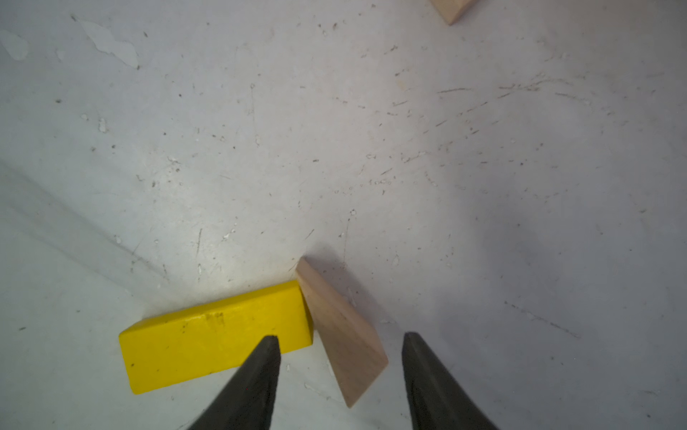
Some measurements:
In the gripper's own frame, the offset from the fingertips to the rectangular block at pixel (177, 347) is 0.082 meters to the left, 0.022 meters down and 0.016 meters forward.
